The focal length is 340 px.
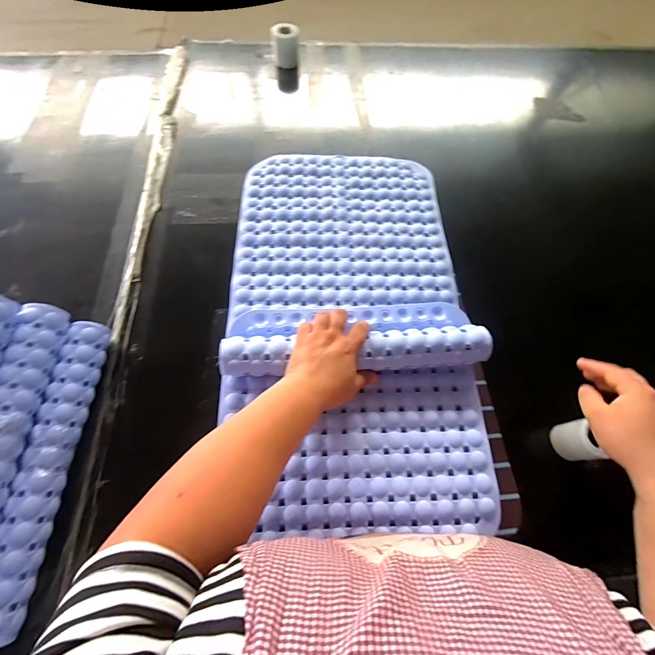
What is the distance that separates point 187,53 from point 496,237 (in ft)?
3.024

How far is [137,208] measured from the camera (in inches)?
25.81

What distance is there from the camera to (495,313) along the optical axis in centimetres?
96.3

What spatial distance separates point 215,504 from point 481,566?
21.2 centimetres

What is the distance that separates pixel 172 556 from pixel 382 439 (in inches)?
11.13

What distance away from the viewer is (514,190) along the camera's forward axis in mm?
811

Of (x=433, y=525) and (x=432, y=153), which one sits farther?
(x=432, y=153)

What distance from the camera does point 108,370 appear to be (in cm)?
51.6

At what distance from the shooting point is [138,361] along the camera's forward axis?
0.535m

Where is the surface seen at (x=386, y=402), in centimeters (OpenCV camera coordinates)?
(8.4, 10.7, 48.5)

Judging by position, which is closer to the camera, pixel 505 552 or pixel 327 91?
pixel 505 552

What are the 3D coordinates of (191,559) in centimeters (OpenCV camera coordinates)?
(-10.4, 17.8, 26.3)

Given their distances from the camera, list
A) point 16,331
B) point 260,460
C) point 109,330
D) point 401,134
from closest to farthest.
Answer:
point 260,460
point 16,331
point 109,330
point 401,134

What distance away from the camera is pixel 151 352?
54.2 cm

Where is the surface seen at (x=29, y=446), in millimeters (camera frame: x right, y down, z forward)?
(-376, 150, 432)

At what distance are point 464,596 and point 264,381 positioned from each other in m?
0.344

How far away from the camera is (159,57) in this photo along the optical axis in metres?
0.902

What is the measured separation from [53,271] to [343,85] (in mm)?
771

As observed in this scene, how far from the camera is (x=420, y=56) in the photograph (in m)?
0.954

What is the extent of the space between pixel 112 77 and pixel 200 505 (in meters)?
1.015

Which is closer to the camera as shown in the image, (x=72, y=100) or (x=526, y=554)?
(x=526, y=554)

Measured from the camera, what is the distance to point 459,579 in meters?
0.236

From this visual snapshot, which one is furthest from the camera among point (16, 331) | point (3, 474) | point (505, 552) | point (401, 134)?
point (401, 134)
